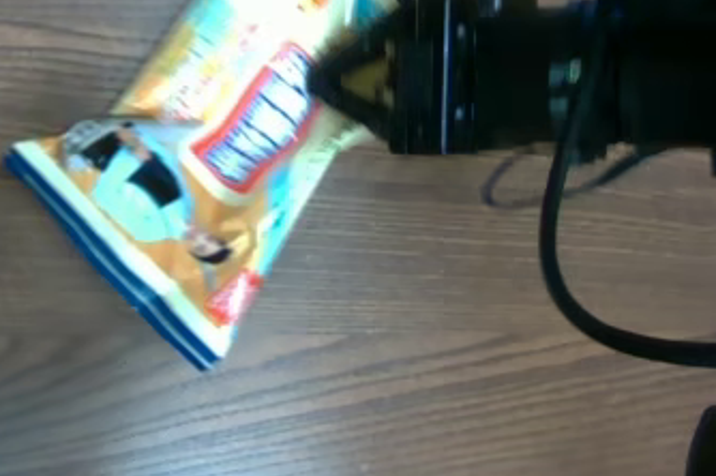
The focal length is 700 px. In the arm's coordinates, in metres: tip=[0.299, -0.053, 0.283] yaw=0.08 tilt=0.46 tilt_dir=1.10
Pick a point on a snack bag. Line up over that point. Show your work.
Snack bag: at (174, 183)
Where the gripper would land: (175, 233)
Offset right in the image ≈ 0.000 m
Offset up in the image ≈ 0.025 m
Image right, in the arm's axes = (cos(yaw), sin(yaw)) = (cos(0.08), sin(0.08)) = (0.997, 0.080)
Image up, in the arm's axes = (-sin(yaw), cos(yaw)) = (-0.080, 0.997)
Move = offset right × image right + offset up × image up = 0.000 × (0.997, 0.080) + 0.025 × (-0.080, 0.997) = (-0.002, 0.025) m
Goal = tip + move = (0.299, -0.053) + (-0.002, 0.025) = (0.297, -0.028) m
Length of the move = √((-0.002)² + 0.025²) = 0.025 m
Lined up to begin with (within 0.02 m)? 0.025 ≥ 0.02, so no
